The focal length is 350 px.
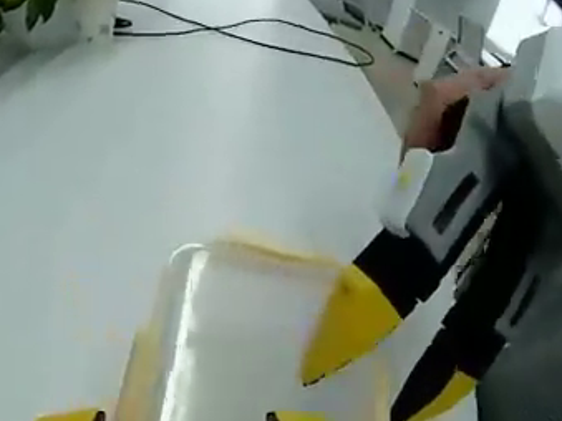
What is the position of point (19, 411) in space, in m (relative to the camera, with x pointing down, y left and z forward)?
(0.113, 0.140, 0.130)

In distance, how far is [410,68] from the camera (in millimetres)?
3738

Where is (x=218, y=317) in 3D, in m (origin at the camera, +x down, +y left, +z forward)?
(0.070, 0.040, 0.219)

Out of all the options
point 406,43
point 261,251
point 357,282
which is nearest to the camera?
point 357,282

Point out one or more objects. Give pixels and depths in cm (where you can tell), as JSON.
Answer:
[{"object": "clear plastic container", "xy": [216, 413]}, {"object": "yellow latch", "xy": [133, 377], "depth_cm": 17.3}]

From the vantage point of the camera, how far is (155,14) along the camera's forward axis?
61.9 centimetres

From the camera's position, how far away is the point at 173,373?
0.183 meters

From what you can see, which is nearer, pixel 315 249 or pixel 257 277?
pixel 257 277

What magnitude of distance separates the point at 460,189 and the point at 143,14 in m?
0.718

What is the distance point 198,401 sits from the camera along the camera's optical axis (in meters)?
0.176

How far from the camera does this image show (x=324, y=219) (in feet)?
1.035

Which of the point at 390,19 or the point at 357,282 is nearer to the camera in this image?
the point at 357,282

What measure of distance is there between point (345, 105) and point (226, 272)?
0.358 meters

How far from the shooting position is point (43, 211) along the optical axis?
0.228 meters

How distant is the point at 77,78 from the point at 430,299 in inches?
18.59

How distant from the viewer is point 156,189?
278 millimetres

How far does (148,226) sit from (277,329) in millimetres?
122

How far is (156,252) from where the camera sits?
0.236 meters
